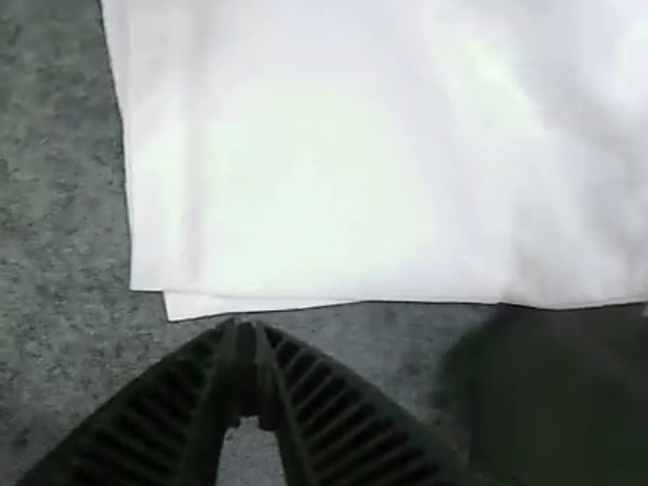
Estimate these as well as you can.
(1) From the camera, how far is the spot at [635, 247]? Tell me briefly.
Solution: Looking through the camera, the spot at [635, 247] is about 199 millimetres away.
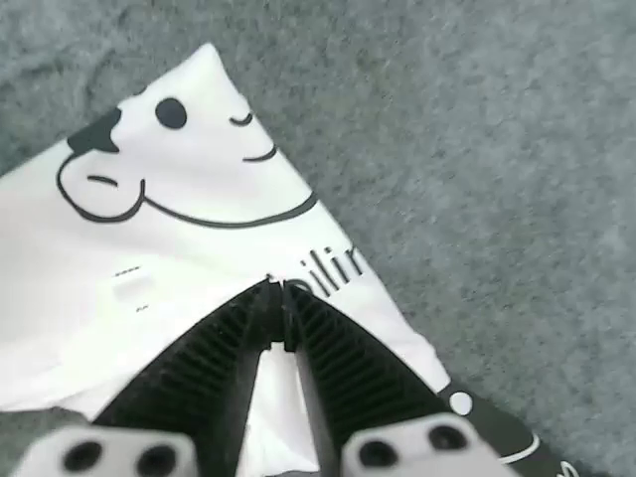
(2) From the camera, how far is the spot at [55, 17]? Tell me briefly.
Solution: Looking through the camera, the spot at [55, 17] is about 167 millimetres away.
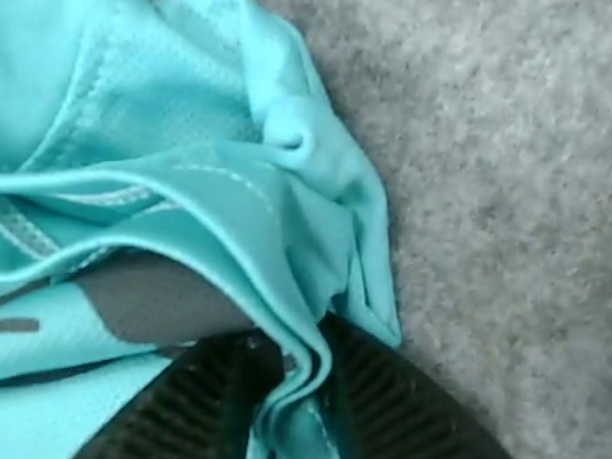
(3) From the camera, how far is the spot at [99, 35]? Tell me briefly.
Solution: Looking through the camera, the spot at [99, 35] is about 106 millimetres away.
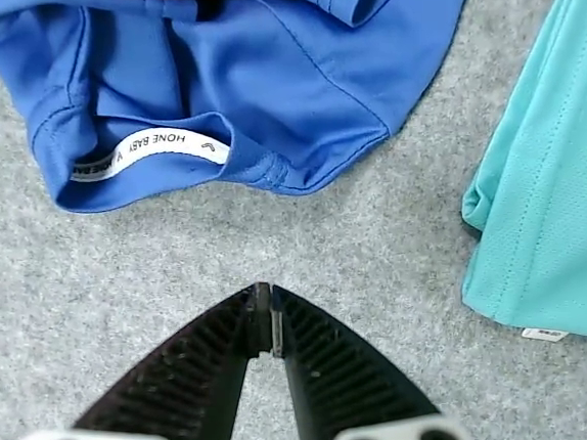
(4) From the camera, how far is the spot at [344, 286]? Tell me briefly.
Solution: Looking through the camera, the spot at [344, 286] is about 196 millimetres away.
